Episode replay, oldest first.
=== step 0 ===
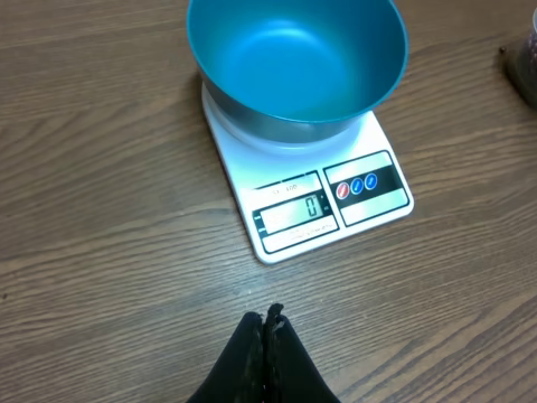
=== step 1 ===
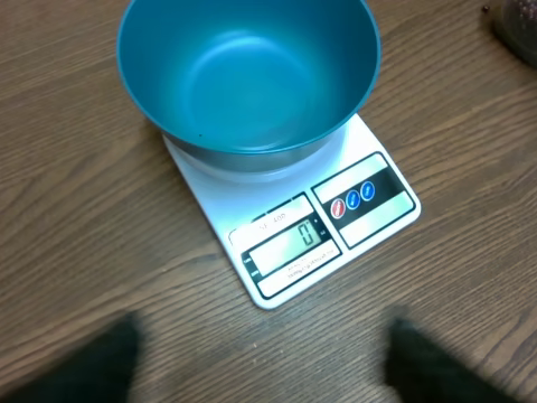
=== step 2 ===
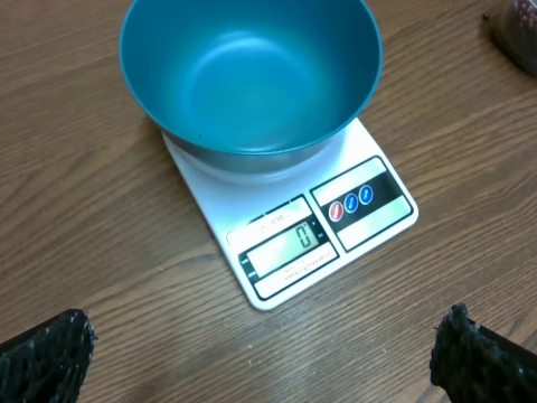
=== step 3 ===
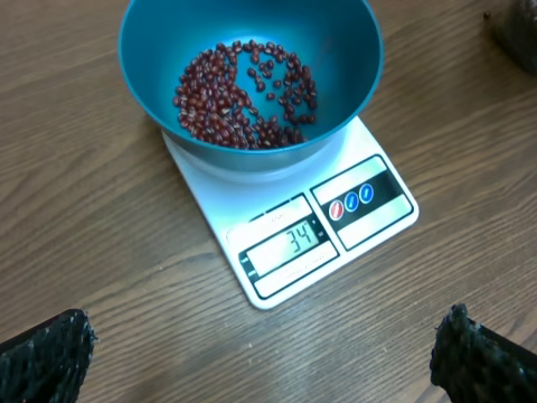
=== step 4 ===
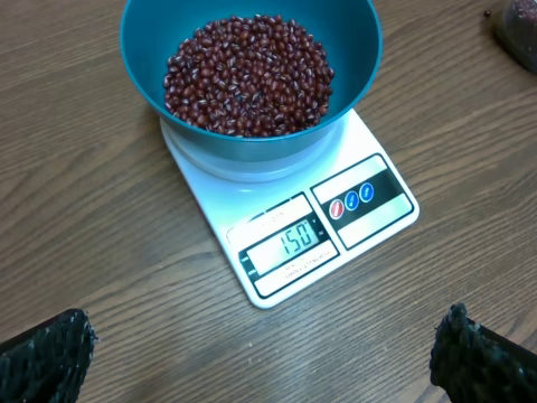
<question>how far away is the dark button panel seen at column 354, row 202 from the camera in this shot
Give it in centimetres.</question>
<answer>28.1</answer>
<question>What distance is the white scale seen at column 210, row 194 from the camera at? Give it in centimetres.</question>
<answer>27.3</answer>
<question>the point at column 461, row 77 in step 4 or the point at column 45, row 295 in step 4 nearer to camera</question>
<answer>point at column 45, row 295 in step 4</answer>
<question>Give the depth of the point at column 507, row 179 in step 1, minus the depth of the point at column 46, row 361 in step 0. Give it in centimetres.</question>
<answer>5.4</answer>
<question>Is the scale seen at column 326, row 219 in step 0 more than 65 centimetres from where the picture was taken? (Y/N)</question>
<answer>N</answer>
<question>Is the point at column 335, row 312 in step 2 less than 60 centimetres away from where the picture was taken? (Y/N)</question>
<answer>Y</answer>
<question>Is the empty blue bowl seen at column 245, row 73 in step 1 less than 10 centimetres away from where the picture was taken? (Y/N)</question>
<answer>N</answer>
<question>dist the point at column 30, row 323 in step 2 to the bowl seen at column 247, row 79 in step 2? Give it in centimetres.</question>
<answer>24.3</answer>
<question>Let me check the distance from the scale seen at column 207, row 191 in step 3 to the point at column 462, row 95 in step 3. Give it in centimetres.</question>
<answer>26.3</answer>
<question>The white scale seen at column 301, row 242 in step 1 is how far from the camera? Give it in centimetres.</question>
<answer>27.0</answer>
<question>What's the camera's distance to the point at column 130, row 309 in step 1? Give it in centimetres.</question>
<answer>26.5</answer>
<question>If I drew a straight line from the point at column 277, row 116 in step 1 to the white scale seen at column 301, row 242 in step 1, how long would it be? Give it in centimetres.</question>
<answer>9.8</answer>
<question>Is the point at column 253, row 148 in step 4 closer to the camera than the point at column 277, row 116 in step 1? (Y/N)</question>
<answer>Y</answer>
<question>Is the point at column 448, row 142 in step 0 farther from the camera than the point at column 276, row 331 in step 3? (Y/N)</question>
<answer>Y</answer>
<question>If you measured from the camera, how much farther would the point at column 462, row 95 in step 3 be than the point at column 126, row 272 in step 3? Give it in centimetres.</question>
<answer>7.7</answer>
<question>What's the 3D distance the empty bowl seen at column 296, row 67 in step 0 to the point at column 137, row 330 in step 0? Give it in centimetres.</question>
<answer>25.9</answer>
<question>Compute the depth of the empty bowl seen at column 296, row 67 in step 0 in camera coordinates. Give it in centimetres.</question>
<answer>33.2</answer>
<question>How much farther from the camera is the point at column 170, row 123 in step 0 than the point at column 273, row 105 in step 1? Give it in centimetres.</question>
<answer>5.5</answer>
